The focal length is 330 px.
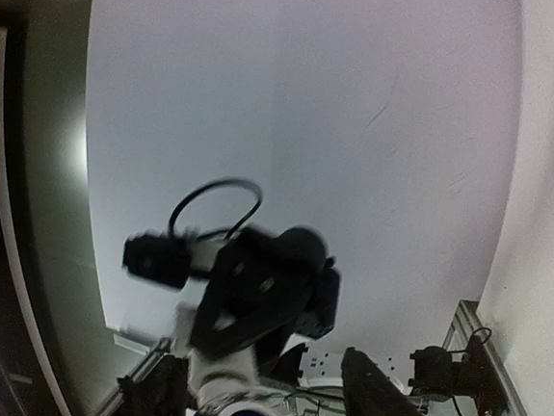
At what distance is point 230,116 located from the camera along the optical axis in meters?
0.635

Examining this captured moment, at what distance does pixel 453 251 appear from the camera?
60.6cm

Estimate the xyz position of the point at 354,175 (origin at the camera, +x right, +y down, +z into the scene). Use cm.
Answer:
(14.5, -6.0, 61.3)

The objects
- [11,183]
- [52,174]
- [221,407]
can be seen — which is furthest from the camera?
[11,183]

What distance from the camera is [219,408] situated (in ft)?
0.413

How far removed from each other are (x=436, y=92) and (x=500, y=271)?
0.369 metres

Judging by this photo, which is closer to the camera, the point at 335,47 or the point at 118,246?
the point at 335,47

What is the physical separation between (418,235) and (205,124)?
0.481m

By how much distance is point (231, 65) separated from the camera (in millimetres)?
605

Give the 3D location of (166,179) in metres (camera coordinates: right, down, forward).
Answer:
(-0.246, -0.063, 0.708)

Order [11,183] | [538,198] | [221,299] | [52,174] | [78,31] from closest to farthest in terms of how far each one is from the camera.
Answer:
1. [221,299]
2. [538,198]
3. [78,31]
4. [52,174]
5. [11,183]

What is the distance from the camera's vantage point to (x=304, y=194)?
646 millimetres

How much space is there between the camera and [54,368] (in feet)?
6.125

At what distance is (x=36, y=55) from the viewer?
1.122 m

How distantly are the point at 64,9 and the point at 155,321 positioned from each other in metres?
1.301

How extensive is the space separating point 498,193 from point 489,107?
0.540 feet

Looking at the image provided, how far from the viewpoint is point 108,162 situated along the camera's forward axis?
73.4 cm

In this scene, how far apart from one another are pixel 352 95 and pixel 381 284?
38.4cm

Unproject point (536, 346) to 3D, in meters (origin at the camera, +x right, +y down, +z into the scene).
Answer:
(0.394, 0.209, 0.368)

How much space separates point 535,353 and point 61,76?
1.697 metres

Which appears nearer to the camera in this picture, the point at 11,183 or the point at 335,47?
the point at 335,47

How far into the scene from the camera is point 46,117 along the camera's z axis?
1206mm
